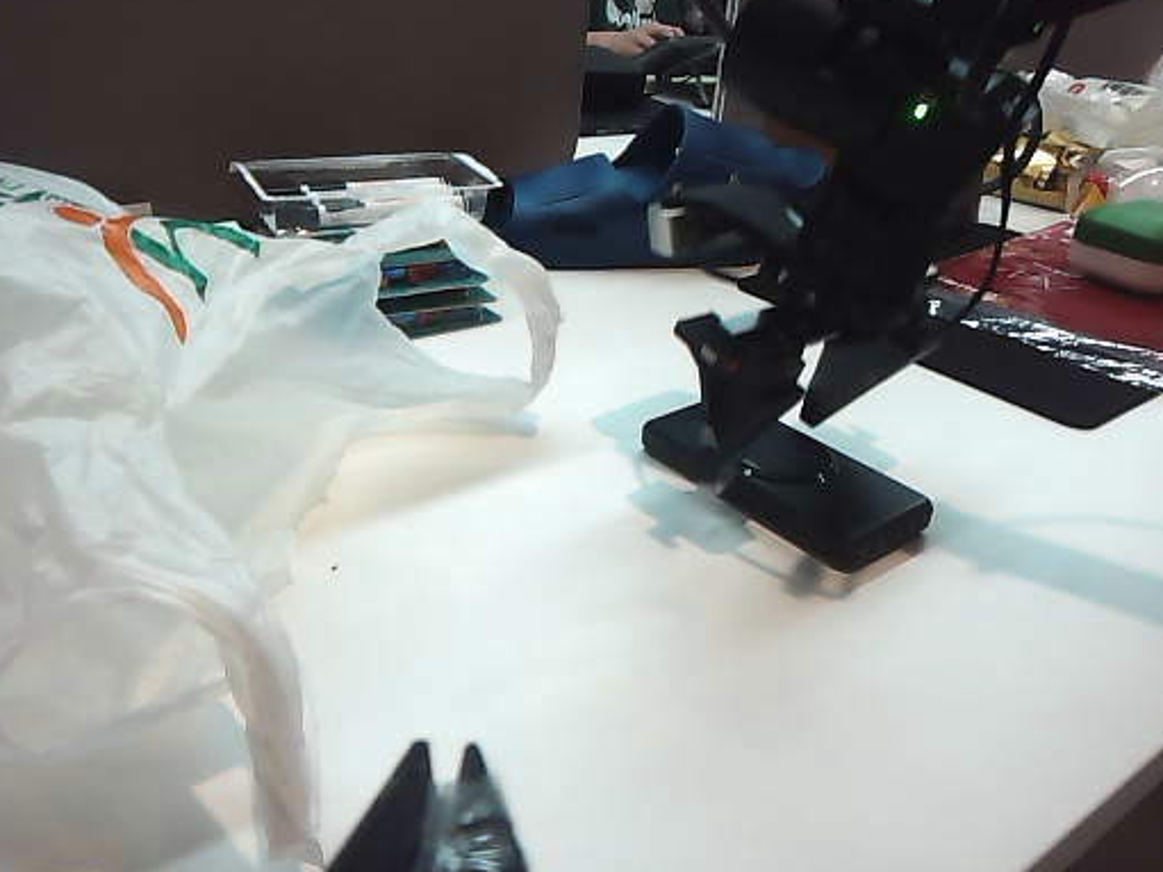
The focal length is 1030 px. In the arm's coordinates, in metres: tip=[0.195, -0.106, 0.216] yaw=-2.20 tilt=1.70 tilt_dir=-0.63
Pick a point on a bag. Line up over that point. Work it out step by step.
Bag: at (80, 410)
Going straight down, the gripper lands: below the image
Error right in the image: about -0.130 m
Error up in the image: about 0.209 m
Image right, in the arm's axes = (cos(yaw), sin(yaw)) = (cos(-2.20), sin(-2.20)) = (-0.589, -0.808)
Image up, in the arm's axes = (-sin(yaw), cos(yaw)) = (0.808, -0.589)
Move = error right * image right + error up * image up = -0.130 * (-0.589, -0.808) + 0.209 * (0.808, -0.589) = (0.245, -0.018) m
Goal = tip + move = (0.195, -0.106) + (0.245, -0.018) = (0.440, -0.124) m
Distance to move = sqrt(0.245^2 + (-0.018)^2) = 0.246 m
Lined up to begin with (within 0.02 m)? 0.246 >= 0.02, so no
